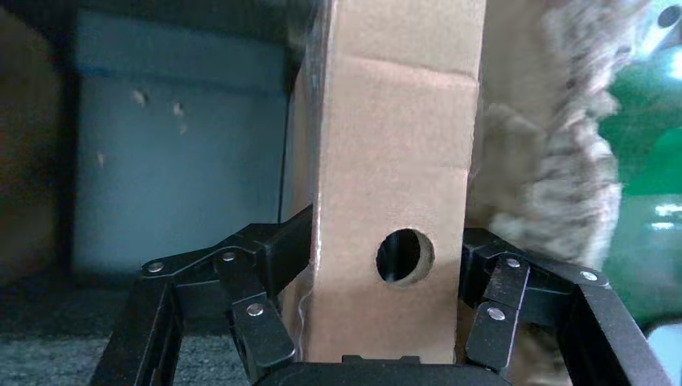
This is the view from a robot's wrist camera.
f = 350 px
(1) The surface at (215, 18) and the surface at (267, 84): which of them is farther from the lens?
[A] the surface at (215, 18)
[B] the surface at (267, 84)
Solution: B
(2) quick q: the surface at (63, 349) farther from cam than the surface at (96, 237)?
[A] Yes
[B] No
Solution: B
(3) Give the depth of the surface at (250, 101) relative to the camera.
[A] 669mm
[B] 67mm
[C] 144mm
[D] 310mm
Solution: D
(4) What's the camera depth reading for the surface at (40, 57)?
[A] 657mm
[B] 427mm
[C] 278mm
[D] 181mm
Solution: C
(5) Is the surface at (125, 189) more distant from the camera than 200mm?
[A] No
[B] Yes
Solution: B
